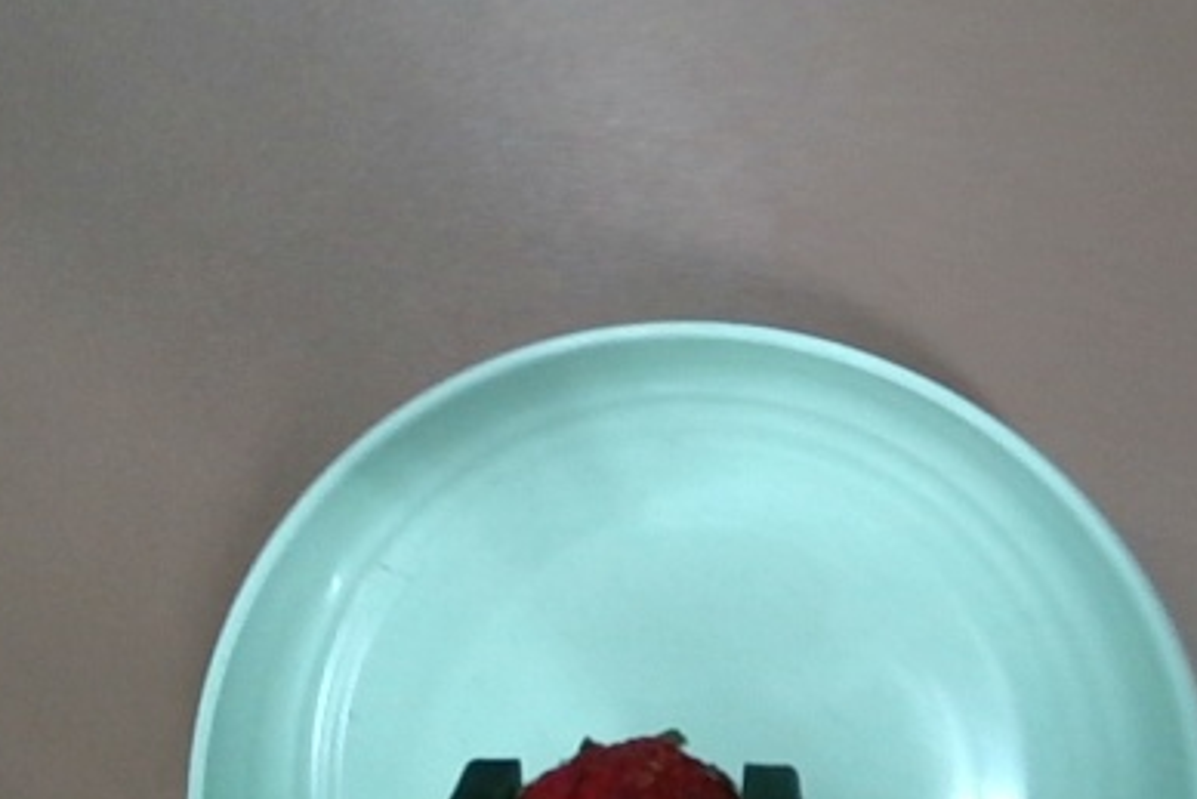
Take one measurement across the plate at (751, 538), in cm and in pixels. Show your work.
True size ≈ 18.2 cm
Opposite edges: (226, 628), (1193, 678)
Size in the image = √((1193 − 226)² + (678 − 628)²) = 968 px
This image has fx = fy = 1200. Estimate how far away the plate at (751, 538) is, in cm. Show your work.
Distance = focal length × true size ÷ size in the image = 1200 × 18.2 ÷ 968 = 22.6 cm
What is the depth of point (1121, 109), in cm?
24.1
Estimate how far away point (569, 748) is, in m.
0.25
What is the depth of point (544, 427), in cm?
23.8
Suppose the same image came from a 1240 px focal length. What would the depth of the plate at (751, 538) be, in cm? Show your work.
Distance = focal length × true size ÷ size in the image = 1240 × 18.2 ÷ 968 = 23.3 cm
